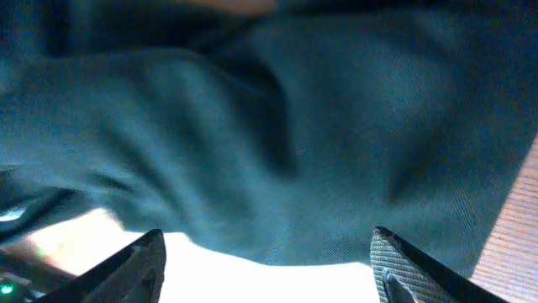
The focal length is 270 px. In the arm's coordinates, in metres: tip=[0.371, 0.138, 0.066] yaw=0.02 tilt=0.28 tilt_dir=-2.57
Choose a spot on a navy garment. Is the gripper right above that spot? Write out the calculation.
Navy garment: pixel (296, 127)
Where the gripper would land: (285, 185)
Offset right in the picture ≈ 0.001 m
Offset up in the picture ≈ 0.023 m
Picture right, in the arm's axes = (cos(yaw), sin(yaw)) = (cos(0.02), sin(0.02)) = (1.000, 0.020)
Picture up, in the arm's axes = (-sin(yaw), cos(yaw)) = (-0.020, 1.000)
Move = offset right × picture right + offset up × picture up = 0.001 × (1.000, 0.020) + 0.023 × (-0.020, 1.000) = (0.001, 0.023) m
Goal = tip + move = (0.371, 0.138) + (0.001, 0.023) = (0.372, 0.161) m
Length of the move = √(0.001² + 0.023²) = 0.023 m
Lined up (within 0.02 m)? 0.023 ≥ 0.02, so no
